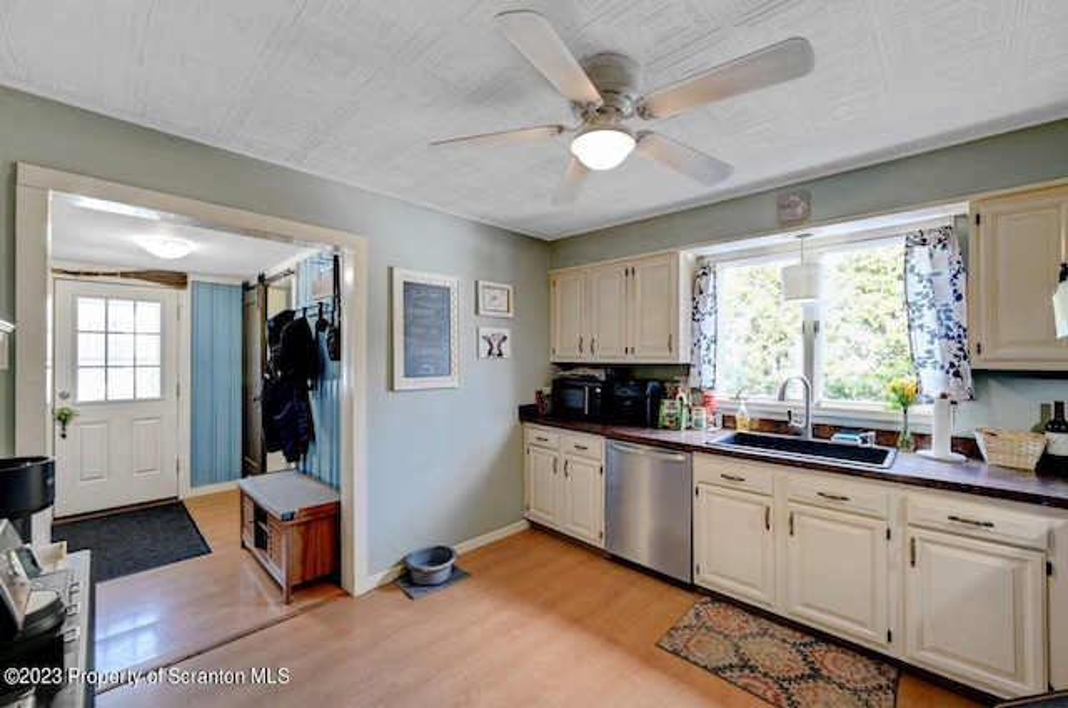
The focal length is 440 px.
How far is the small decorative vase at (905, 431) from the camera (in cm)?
242.2
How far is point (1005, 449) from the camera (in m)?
2.02
